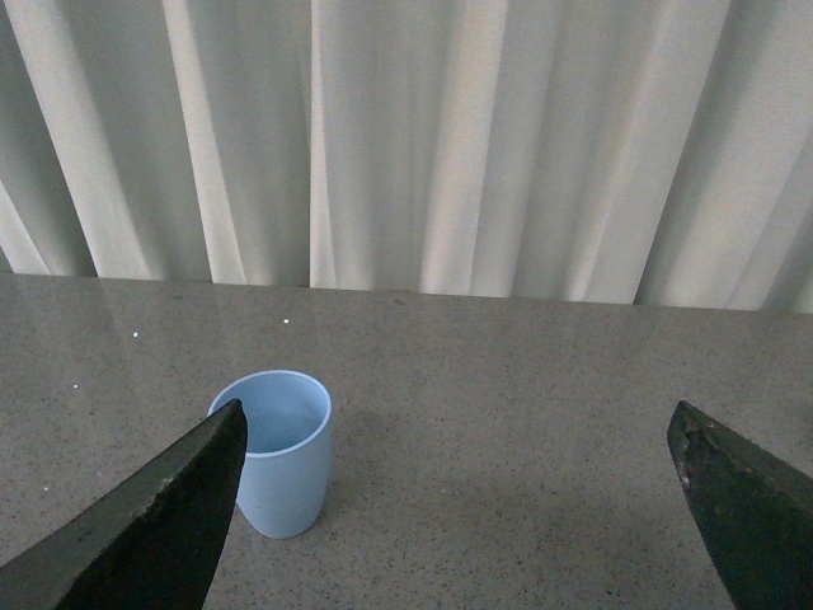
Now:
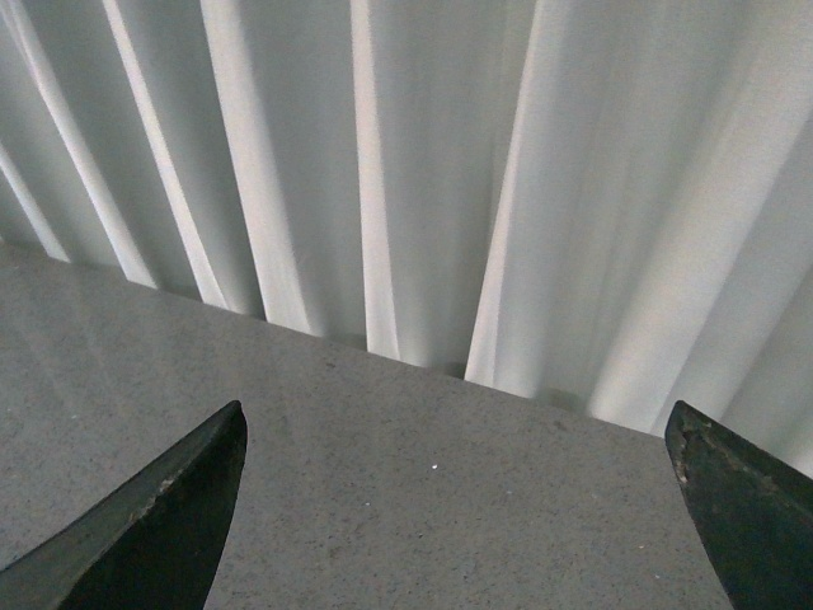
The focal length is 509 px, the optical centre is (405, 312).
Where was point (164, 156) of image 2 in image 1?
out of view
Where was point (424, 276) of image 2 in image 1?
[258, 189]
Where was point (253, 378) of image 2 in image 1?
[96, 320]
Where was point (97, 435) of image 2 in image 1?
out of view
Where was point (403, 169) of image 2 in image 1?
[222, 80]
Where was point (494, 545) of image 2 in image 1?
[361, 382]
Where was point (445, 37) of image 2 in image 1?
out of view
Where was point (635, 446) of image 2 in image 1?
[459, 303]
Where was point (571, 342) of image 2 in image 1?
[393, 229]
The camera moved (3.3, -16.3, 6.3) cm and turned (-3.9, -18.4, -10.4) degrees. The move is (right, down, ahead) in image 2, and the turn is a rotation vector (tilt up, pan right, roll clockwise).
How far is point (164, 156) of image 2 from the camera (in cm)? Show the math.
Match in image 1: out of view, so can't triangulate
Depth ≈ 55.9 cm
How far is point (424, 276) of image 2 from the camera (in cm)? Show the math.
Match in image 1: (258, 189)
Lens distortion: small
With the camera's turn undone = (258, 189) rotated by (3.9, 18.4, 10.4) degrees = (451, 147)
Shift in y = 147 - 276 = -129 px
Pixels from centre = 147 - 312 = -165 px
Depth = (focal length · move down - pixels from centre · move ahead) / shift = (509 · (-16.3) - (-165) · 6.3) / (-129) = (-8296.7 - (-1039.5)) / (-129) = -7257.2 / (-129) = 56.3 cm
